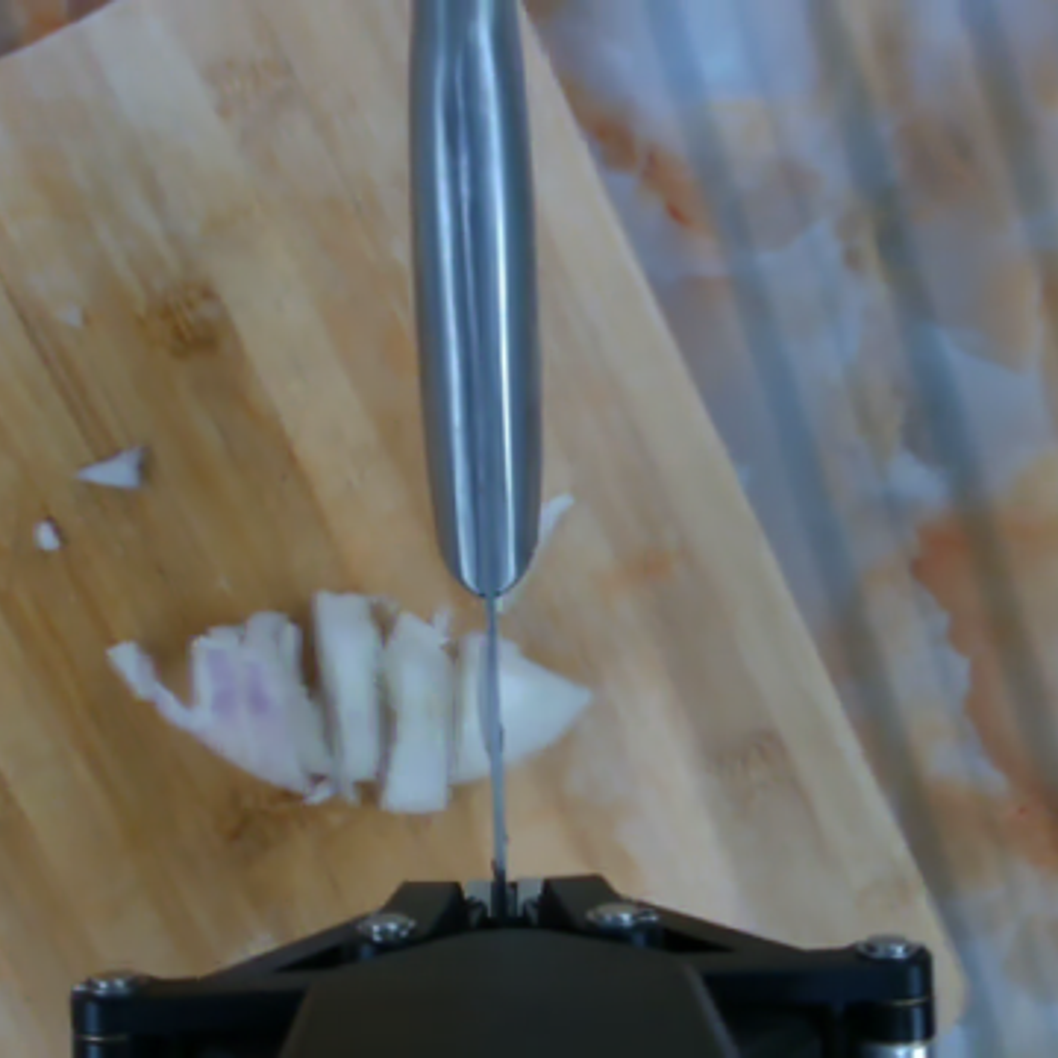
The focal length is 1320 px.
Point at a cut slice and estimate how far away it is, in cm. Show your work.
Pixel: (421, 680)
Edge pixels: (418, 618), (418, 812)
Apparent span = 812 - 618 = 194 px
Real span ≈ 5.0 cm
Distance from the camera = focal length · real span / apparent span = 1320 · 5.0 / 194 = 34.0 cm
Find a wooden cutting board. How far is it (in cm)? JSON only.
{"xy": [63, 265], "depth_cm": 32.3}
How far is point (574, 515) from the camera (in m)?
0.339
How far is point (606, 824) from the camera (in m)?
0.350
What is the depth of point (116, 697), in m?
0.336
